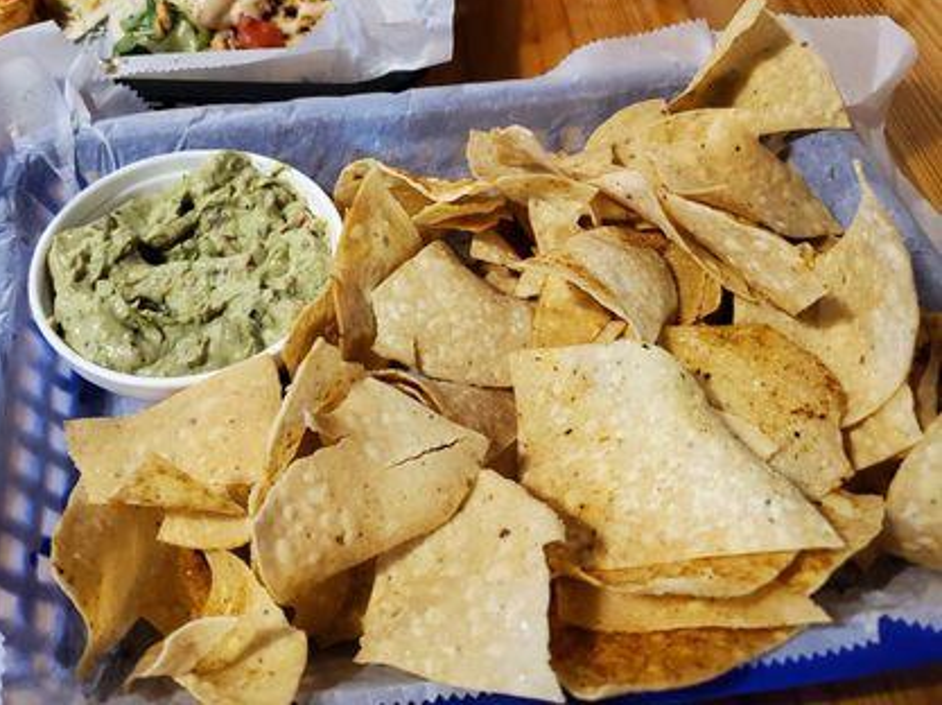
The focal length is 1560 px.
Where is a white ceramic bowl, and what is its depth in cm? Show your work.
Position in the image: (109, 202)
Endpoints: (46, 337), (265, 157)
Apparent size = √((265 - 46)² + (337 - 157)²) = 283 px
Actual size ≈ 8.8 cm
Distance from the camera = focal length × actual size / apparent size = 1560 × 8.8 / 283 = 48.5 cm
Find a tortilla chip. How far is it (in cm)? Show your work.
Position in the image: (649, 459)
Endpoints: (513, 376), (839, 545)
Apparent size = √((839 - 513)² + (545 - 376)²) = 367 px
Actual size ≈ 9.2 cm
Distance from the camera = focal length × actual size / apparent size = 1560 × 9.2 / 367 = 39.1 cm
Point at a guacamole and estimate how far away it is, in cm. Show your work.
Position in the image: (190, 272)
Endpoints: (53, 319), (326, 227)
Apparent size = √((326 - 53)² + (319 - 227)²) = 288 px
Actual size ≈ 8.4 cm
Distance from the camera = focal length × actual size / apparent size = 1560 × 8.4 / 288 = 45.5 cm
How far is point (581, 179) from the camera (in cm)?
43.9
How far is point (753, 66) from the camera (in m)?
0.473
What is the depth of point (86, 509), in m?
0.395
